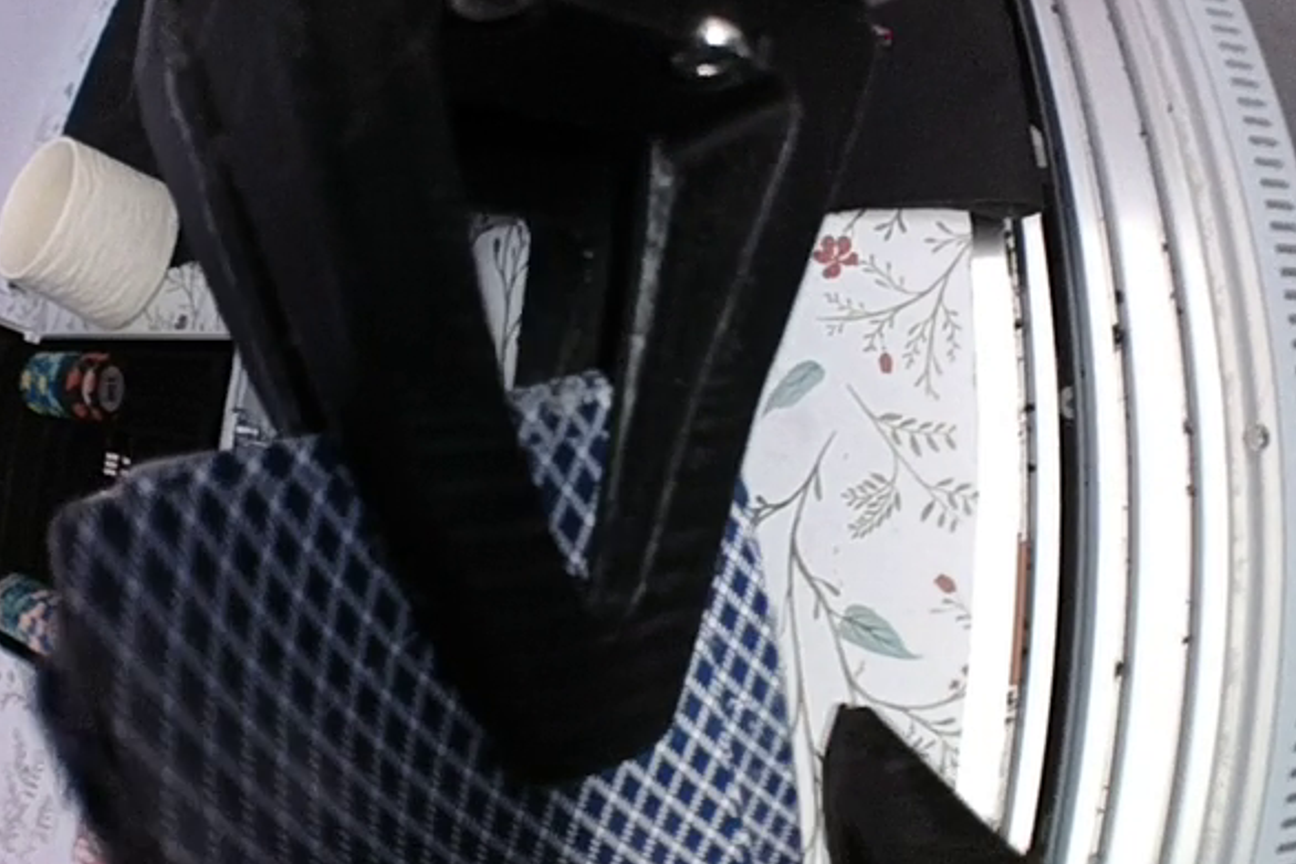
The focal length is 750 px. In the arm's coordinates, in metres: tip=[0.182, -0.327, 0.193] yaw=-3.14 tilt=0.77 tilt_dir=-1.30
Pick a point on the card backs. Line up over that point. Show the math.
Card backs: at (244, 730)
Where the gripper would land: (615, 746)
Offset right in the picture: about -0.012 m
Offset up in the picture: about 0.011 m
Picture right, in the arm's axes = (cos(yaw), sin(yaw)) = (cos(-3.14), sin(-3.14)) = (-1.000, -0.002)
Picture up, in the arm's axes = (-sin(yaw), cos(yaw)) = (0.002, -1.000)
Move = offset right * picture right + offset up * picture up = -0.012 * (-1.000, -0.002) + 0.011 * (0.002, -1.000) = (0.012, -0.011) m
Goal = tip + move = (0.182, -0.327) + (0.012, -0.011) = (0.194, -0.338) m
Distance to move = sqrt(0.012^2 + (-0.011)^2) = 0.016 m
Lined up before the move (within 0.02 m)? 0.016 < 0.02, so yes
